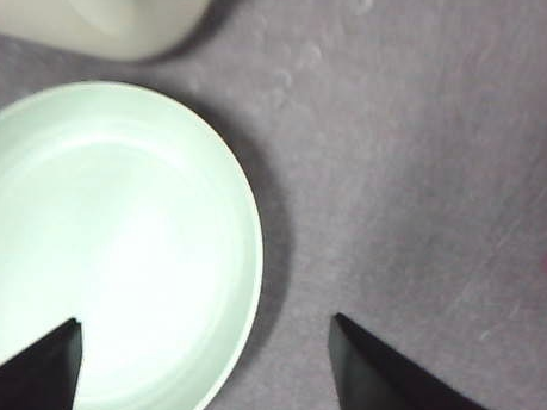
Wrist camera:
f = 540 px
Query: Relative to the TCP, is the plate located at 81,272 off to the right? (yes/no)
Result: no
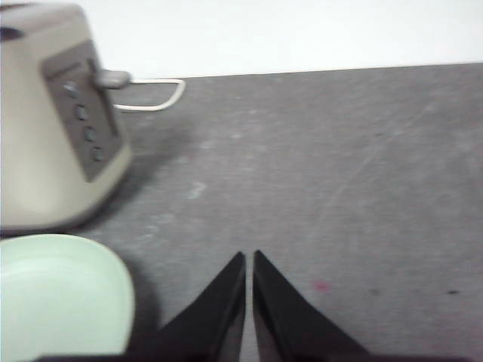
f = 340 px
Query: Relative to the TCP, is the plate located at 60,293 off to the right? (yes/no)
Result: no
